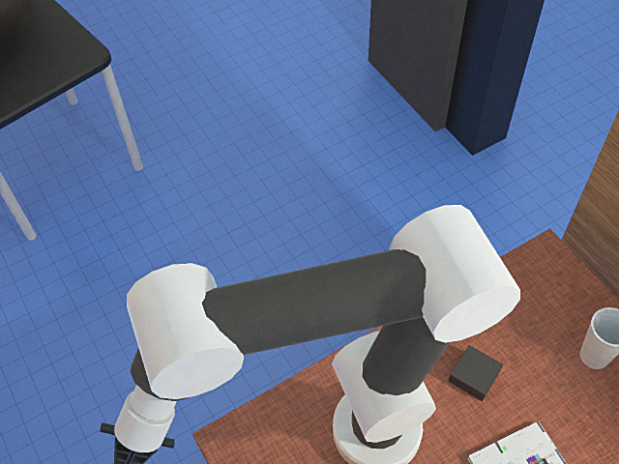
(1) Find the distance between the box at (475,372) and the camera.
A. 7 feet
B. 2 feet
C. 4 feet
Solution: C
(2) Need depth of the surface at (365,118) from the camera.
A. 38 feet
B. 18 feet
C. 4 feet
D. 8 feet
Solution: D
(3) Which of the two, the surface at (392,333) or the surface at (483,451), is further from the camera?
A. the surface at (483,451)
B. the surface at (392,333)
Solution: A
